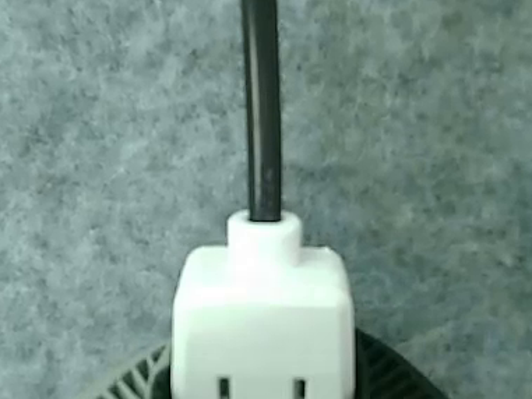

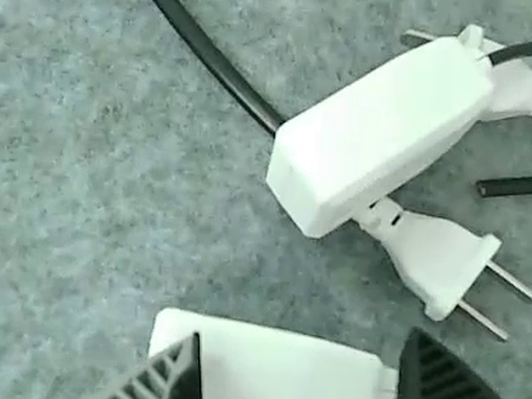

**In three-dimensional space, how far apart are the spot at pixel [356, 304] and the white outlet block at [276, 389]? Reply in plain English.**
0.042 metres

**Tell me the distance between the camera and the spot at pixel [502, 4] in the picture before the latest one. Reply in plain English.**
Estimated at 0.141 metres.

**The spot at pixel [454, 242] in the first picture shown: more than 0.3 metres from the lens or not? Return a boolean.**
False

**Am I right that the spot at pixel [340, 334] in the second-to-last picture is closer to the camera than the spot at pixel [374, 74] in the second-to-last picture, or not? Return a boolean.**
True

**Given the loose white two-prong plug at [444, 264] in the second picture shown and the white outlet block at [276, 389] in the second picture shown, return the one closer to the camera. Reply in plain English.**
Going with the white outlet block.

